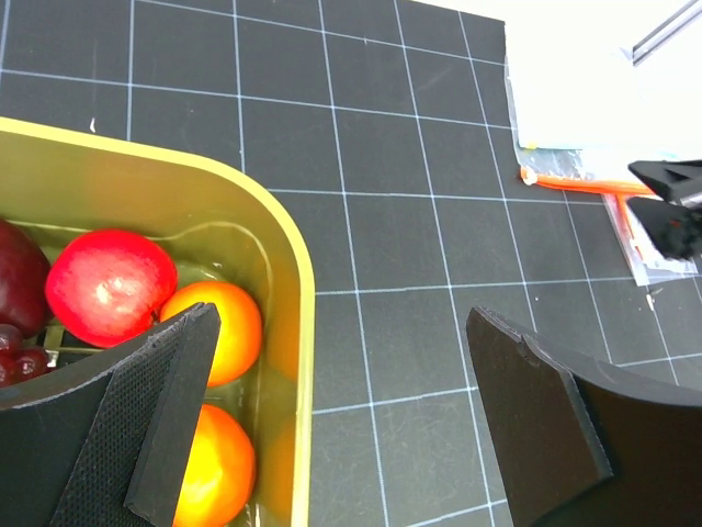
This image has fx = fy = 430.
[request] distance from the spot at pixel (423, 57) to the spot at pixel (520, 172)? Give it in m. No need to be exact. Reply in plain English.
[reply] Around 0.20 m, point to point.
[request] Which is closer: the spot at pixel (578, 59), the spot at pixel (423, 57)? Reply in plain English.
[reply] Pretty sure it's the spot at pixel (423, 57).
[request] So how far away from us is the spot at pixel (520, 172) in this picture? Give it in m. No need to be exact. Reply in plain English.
[reply] Roughly 0.56 m from the viewpoint.
